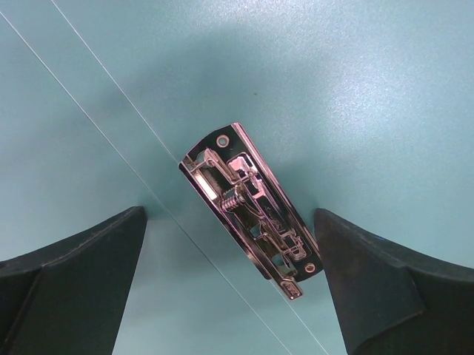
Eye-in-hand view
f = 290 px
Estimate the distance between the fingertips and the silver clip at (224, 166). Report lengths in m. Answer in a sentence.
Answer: The silver clip at (224, 166) is located 0.027 metres from the end effector's fingertips.
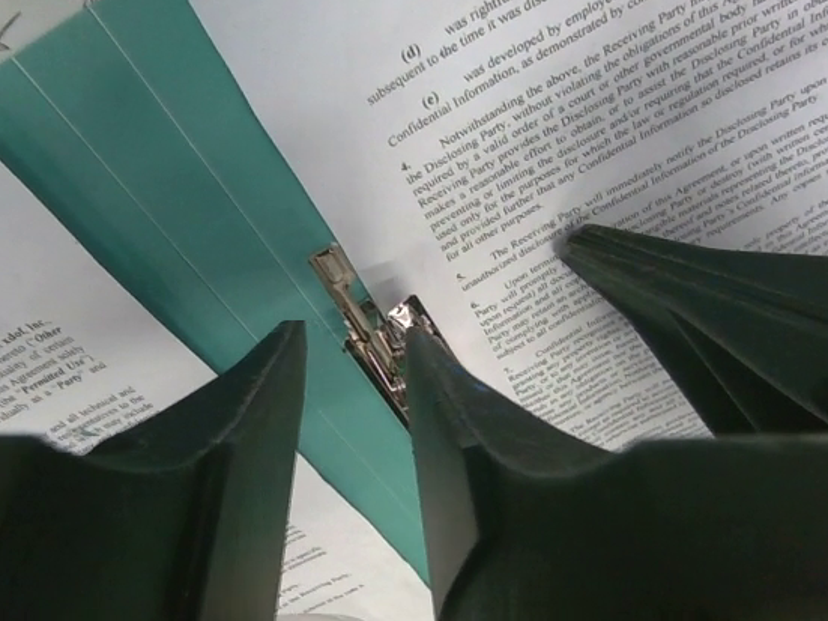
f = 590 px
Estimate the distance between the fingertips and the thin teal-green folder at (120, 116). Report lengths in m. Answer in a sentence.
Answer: The thin teal-green folder at (120, 116) is located 0.077 metres from the end effector's fingertips.
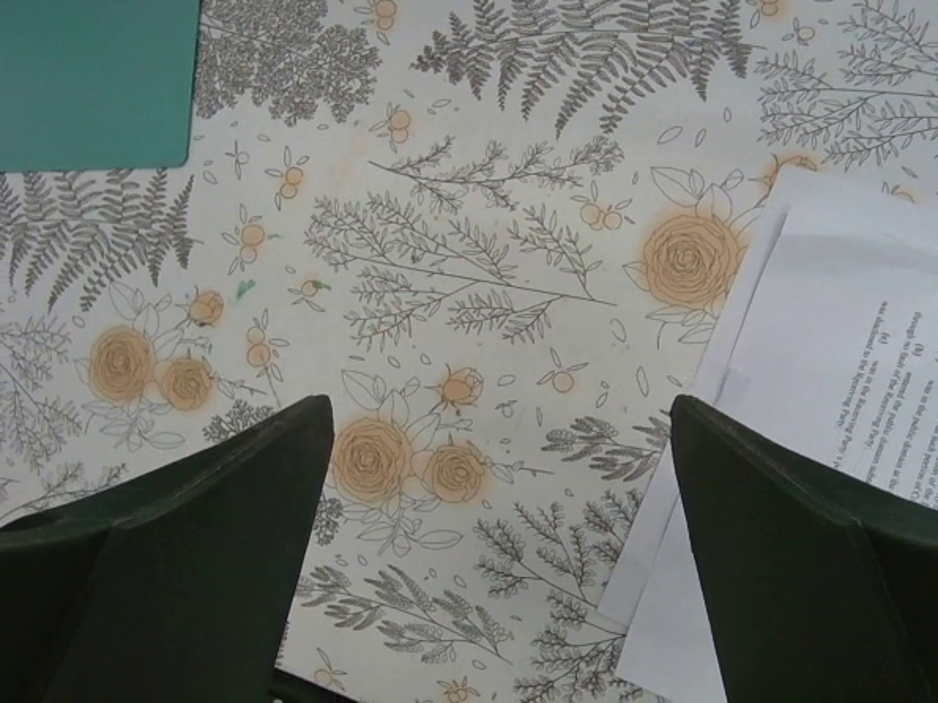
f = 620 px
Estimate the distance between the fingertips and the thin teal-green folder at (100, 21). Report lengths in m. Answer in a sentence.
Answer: The thin teal-green folder at (100, 21) is located 0.353 metres from the end effector's fingertips.
